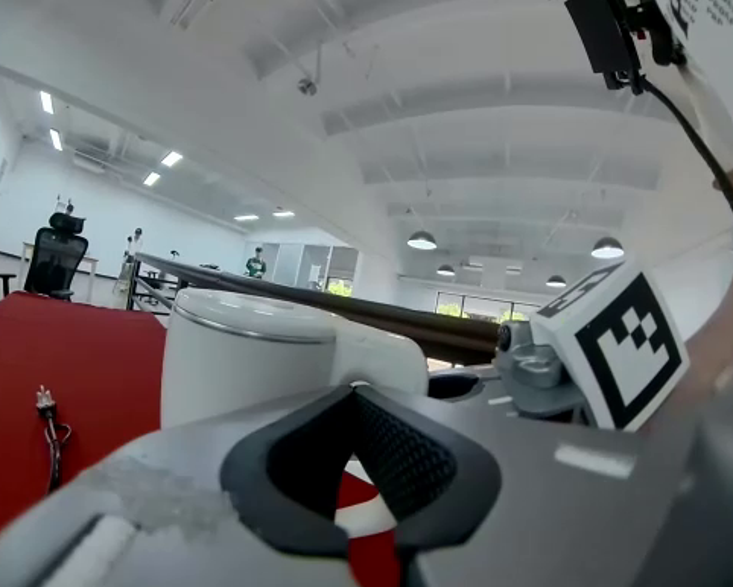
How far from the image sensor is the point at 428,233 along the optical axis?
3.56 meters

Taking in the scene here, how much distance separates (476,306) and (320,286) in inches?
156.89

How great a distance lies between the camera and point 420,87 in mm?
2090

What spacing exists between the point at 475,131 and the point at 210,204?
17.805 feet

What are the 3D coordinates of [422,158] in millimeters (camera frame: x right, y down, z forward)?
(965, -2217, 3406)

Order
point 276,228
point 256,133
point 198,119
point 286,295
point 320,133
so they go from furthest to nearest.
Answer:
point 276,228, point 320,133, point 256,133, point 198,119, point 286,295

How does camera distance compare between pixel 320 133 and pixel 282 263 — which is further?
pixel 282 263

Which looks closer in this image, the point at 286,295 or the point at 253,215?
the point at 286,295

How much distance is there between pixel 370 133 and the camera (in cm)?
301.4

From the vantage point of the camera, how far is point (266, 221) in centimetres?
466.4

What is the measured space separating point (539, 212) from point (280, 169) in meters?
4.85

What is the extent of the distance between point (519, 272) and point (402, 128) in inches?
178.11

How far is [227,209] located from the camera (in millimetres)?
4505

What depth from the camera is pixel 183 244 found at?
4.32 m

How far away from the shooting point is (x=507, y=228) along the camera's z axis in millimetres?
4795

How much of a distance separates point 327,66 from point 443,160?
2.36m

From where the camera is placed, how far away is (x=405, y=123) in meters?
2.72

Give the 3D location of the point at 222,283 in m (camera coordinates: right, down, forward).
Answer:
(-0.453, -0.024, 0.644)

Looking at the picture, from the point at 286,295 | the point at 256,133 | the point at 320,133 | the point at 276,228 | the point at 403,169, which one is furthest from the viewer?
the point at 276,228

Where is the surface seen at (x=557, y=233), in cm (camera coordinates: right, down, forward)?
(412.9, -118.2, 411.1)

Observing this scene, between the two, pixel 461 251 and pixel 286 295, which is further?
pixel 461 251

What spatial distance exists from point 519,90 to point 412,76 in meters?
1.26

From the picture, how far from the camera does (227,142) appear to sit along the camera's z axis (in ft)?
6.22
